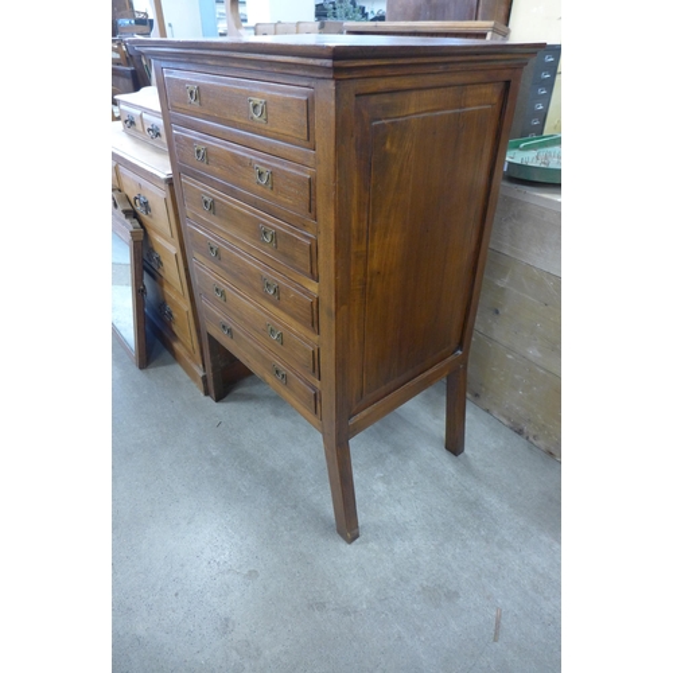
The depth of the drawer front at (244,104) is 1158 millimetres.
